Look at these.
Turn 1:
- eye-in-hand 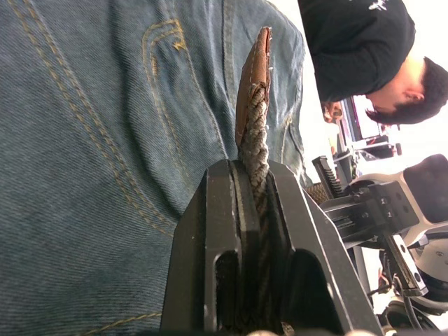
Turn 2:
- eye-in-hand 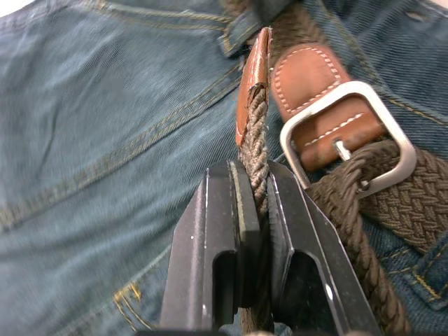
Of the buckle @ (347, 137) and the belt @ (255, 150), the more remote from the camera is the buckle.
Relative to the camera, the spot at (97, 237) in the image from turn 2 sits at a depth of 15.7 centimeters.
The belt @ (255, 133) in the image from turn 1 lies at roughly 7.5 centimeters from the camera.
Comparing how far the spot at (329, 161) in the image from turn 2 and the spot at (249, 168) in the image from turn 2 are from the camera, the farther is the spot at (329, 161) in the image from turn 2.
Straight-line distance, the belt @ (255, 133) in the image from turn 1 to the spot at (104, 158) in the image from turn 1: 7.7 centimeters.
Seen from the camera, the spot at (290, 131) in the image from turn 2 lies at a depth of 11.0 centimeters.
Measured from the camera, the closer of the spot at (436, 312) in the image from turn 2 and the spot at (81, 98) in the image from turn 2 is the spot at (436, 312) in the image from turn 2.
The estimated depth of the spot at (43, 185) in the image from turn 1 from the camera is 9.6 centimeters.
